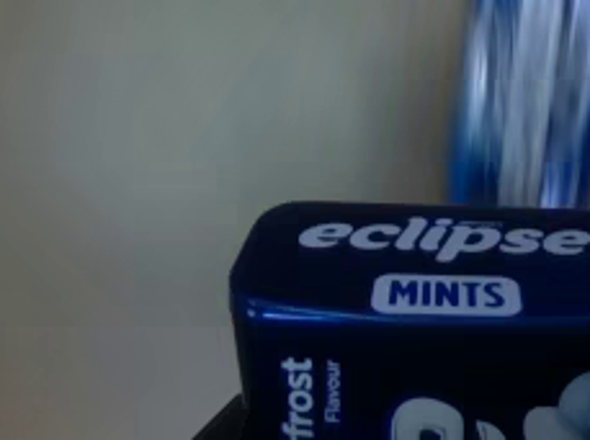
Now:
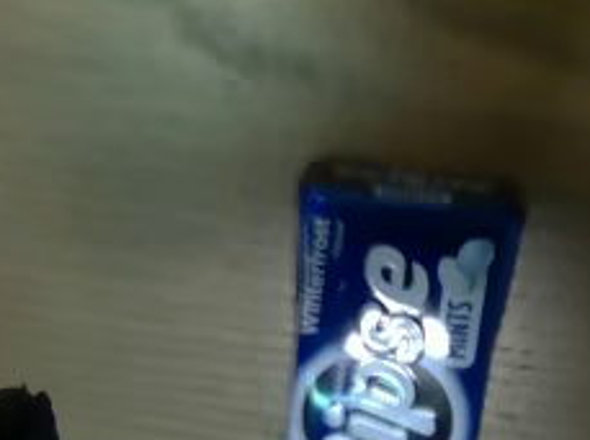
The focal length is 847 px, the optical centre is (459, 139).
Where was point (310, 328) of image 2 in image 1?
moved
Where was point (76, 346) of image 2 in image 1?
out of view
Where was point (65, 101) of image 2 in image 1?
out of view
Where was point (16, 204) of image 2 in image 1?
out of view
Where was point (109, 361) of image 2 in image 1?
out of view
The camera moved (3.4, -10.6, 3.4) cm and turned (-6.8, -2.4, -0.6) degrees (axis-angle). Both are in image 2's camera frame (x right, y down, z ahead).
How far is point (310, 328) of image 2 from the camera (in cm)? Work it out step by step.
Match in image 1: it moved, so can't triangulate
Estimated depth ≈ 14.1 cm
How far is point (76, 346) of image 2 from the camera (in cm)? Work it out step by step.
Match in image 1: out of view, so can't triangulate
Estimated depth ≈ 17.0 cm
